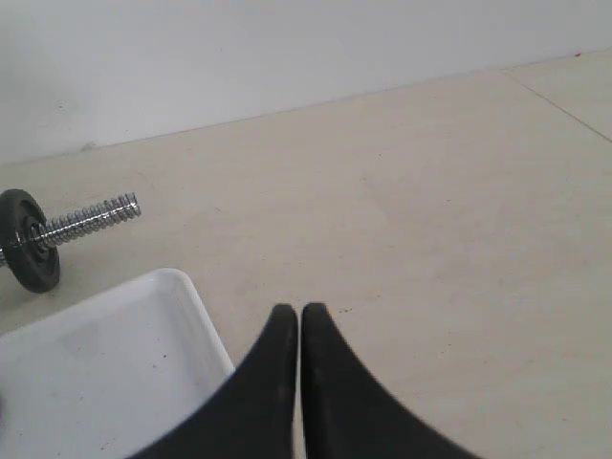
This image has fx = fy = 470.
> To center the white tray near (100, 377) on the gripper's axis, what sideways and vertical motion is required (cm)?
left: 14.2 cm / down: 15.9 cm
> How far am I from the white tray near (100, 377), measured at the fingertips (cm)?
27.6 cm
